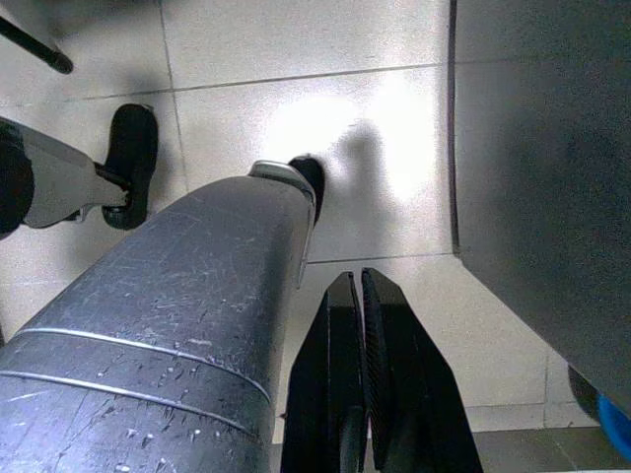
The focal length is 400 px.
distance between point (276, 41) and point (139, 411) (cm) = 58.1
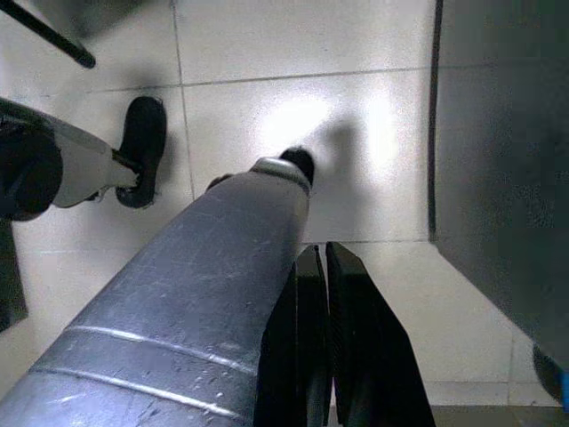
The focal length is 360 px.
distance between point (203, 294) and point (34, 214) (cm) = 28.0
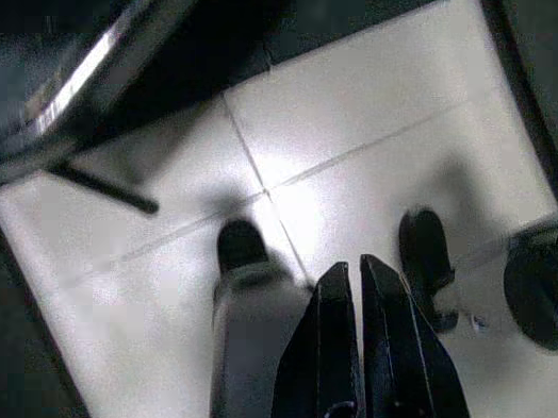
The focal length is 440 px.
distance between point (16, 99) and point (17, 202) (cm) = 45.4
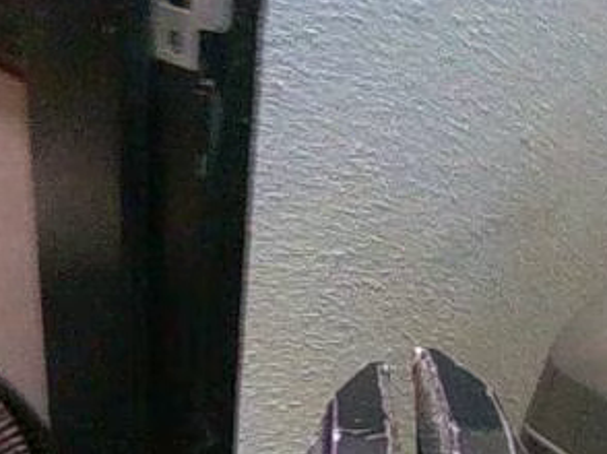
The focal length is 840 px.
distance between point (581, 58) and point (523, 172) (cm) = 6.8
